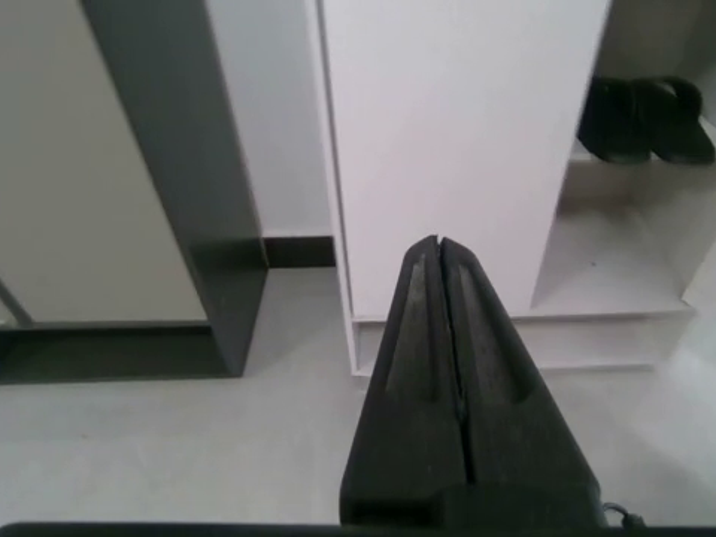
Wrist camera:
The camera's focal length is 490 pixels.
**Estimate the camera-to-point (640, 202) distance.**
Roughly 76.3 cm

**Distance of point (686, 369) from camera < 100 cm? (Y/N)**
Y

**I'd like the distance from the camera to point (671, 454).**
Roughly 61.5 cm

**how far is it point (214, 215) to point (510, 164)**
Roughly 40.1 cm

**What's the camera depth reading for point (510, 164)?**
Roughly 49.2 cm

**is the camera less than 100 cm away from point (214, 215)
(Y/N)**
Y

